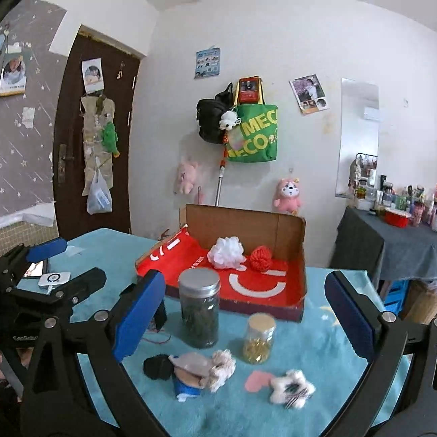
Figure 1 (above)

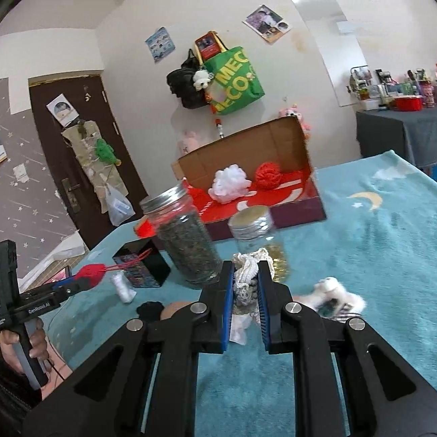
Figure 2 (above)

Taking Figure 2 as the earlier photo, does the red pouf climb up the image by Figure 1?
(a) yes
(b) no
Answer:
(b)
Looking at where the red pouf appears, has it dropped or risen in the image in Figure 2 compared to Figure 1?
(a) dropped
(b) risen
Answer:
(b)
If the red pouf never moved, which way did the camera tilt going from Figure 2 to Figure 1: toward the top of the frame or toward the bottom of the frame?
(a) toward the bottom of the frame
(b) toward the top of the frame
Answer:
(b)
